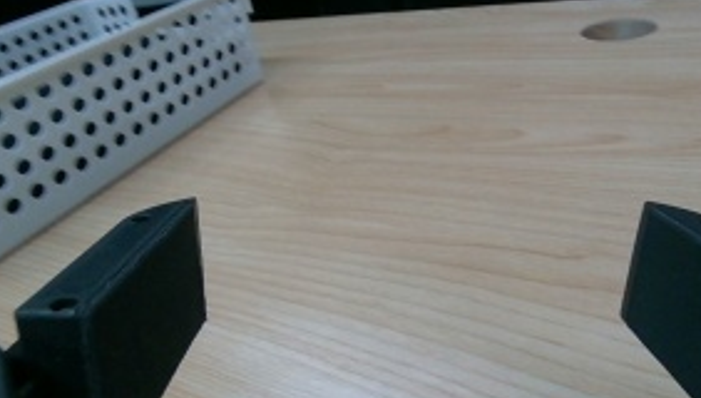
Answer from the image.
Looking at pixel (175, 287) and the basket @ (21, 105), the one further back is the basket @ (21, 105).
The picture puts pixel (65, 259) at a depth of 0.276 metres.
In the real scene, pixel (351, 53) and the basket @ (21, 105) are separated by 0.264 metres, point to point.
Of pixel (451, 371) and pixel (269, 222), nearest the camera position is pixel (451, 371).
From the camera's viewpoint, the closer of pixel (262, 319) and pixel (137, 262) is pixel (137, 262).
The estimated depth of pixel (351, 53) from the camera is 0.472 metres.
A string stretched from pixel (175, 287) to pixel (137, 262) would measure 0.013 metres.
